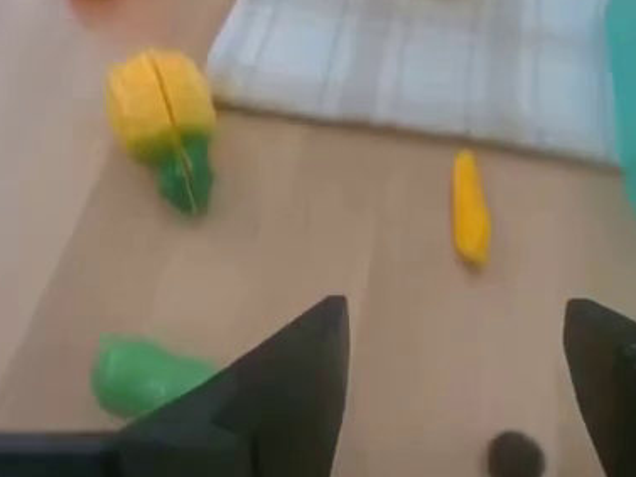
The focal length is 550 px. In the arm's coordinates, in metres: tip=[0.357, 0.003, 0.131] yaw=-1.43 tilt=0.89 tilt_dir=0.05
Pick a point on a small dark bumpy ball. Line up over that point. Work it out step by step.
Small dark bumpy ball: at (515, 454)
Going straight down, the gripper lands at: (380, 447)
Gap right in the image ≈ 0.057 m
Gap up in the image ≈ -0.002 m
Image right, in the arm's axes = (cos(yaw), sin(yaw)) = (cos(-1.43), sin(-1.43)) = (0.140, -0.990)
Image up, in the arm's axes = (-sin(yaw), cos(yaw)) = (0.990, 0.140)
Move = gap right × image right + gap up × image up = 0.057 × (0.140, -0.990) + (-0.002) × (0.990, 0.140) = (0.006, -0.057) m
New position = tip + move = (0.357, 0.003) + (0.006, -0.057) = (0.363, -0.054) m
Length of the move = √(0.006² + (-0.057)²) = 0.057 m
Lined up before moving (within 0.02 m)? 0.057 ≥ 0.02, so no
